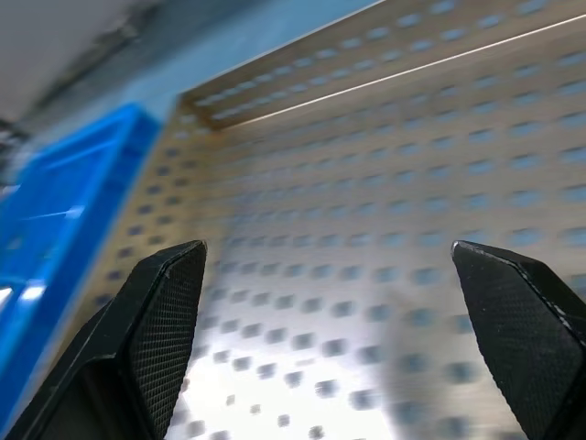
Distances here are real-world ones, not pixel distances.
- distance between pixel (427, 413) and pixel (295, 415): 2 inches
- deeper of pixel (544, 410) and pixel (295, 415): Pixel (295, 415)
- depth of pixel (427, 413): 4 inches
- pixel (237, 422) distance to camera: 6 inches
